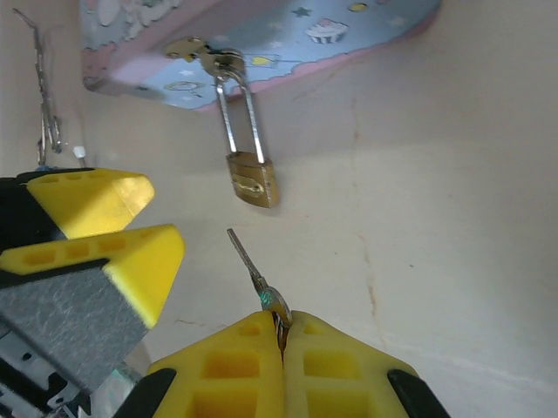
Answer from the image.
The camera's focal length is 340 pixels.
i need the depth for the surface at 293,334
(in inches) approximately 3.1 inches
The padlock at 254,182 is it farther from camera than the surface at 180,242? yes
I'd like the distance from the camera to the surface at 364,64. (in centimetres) approximately 15.7 centimetres
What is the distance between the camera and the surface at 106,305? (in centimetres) approximately 12.1 centimetres
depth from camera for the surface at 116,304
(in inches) approximately 4.8 inches
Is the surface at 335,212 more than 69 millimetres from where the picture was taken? yes
